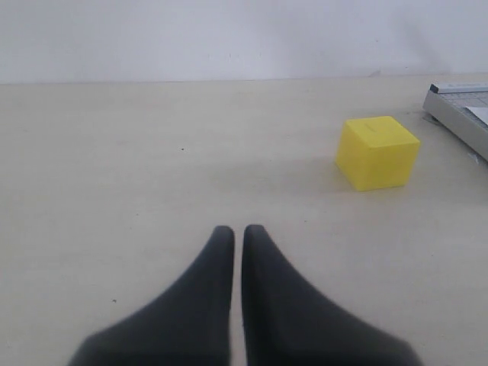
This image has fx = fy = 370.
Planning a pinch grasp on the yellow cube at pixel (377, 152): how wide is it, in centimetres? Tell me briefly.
Probably around 9 cm.
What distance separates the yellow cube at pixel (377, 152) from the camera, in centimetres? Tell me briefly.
Maybe 40 cm.
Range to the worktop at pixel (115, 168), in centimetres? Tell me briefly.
44 cm from the camera.
